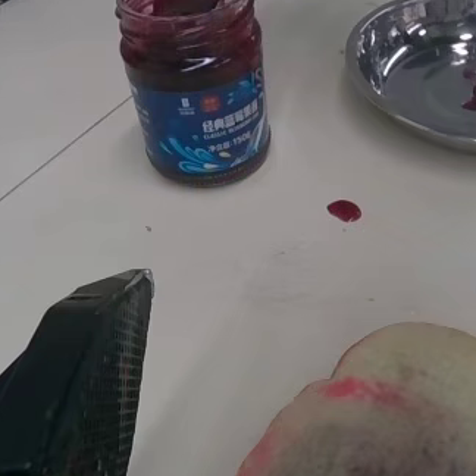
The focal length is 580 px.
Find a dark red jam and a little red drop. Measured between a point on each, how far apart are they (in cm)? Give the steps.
Dark red jam: pixel (193, 78), depth ≈ 22.3 cm
Little red drop: pixel (344, 209), depth ≈ 25.2 cm
Difference across the image ≈ 7.9 cm
Depth difference = 25.2 - 22.3 = 2.9 cm
Total distance = √(difference across the image² + depth difference²) = √(7.9² + 2.9²) = 8.4 cm
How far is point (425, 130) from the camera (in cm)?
26.0
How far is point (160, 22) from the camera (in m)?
0.21
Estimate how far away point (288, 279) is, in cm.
22.9
